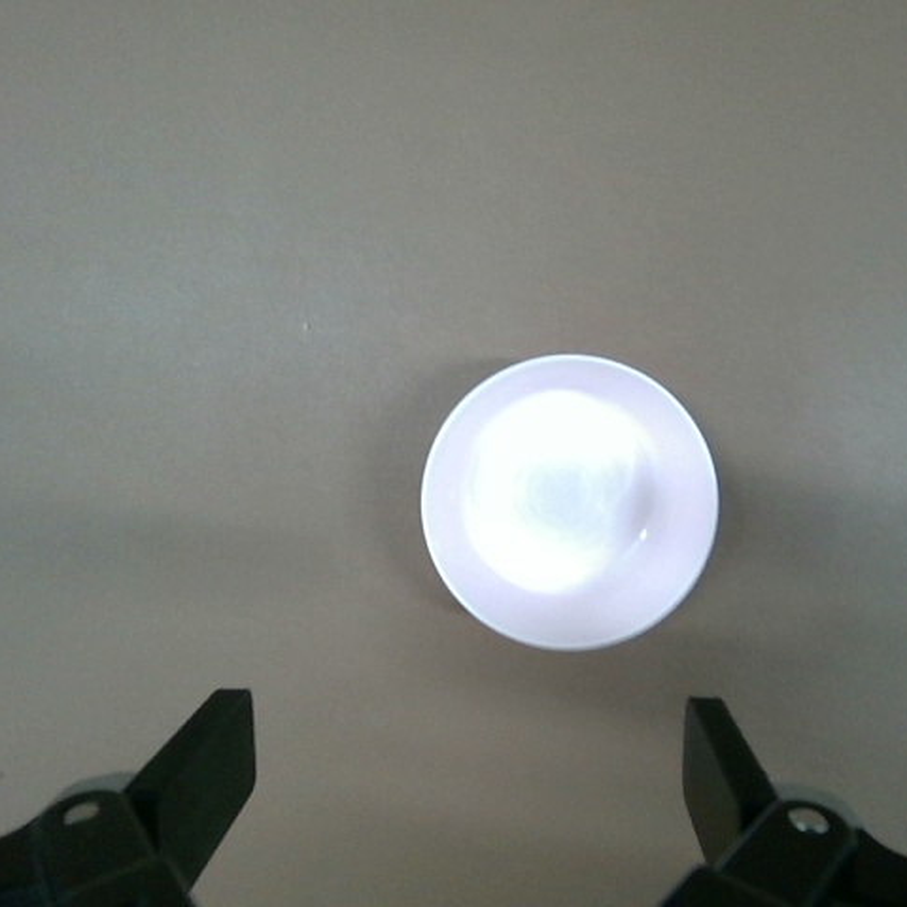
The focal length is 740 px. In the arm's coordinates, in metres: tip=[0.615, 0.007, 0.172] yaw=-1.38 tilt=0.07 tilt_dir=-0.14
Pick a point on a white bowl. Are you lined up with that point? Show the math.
White bowl: at (571, 499)
Going straight down, the gripper lands at: (484, 603)
Error right in the image ≈ 0.039 m
Error up in the image ≈ 0.039 m
Image right, in the arm's axes = (cos(yaw), sin(yaw)) = (cos(-1.38), sin(-1.38)) = (0.190, -0.982)
Image up, in the arm's axes = (-sin(yaw), cos(yaw)) = (0.982, 0.190)
Move = error right · image right + error up · image up = 0.039 · (0.190, -0.982) + 0.039 · (0.982, 0.190) = (0.046, -0.031) m
New position = tip + move = (0.615, 0.007) + (0.046, -0.031) = (0.661, -0.024) m
Distance to move = √(0.046² + (-0.031)²) = 0.055 m
Lined up (within 0.02 m)? 0.055 ≥ 0.02, so no
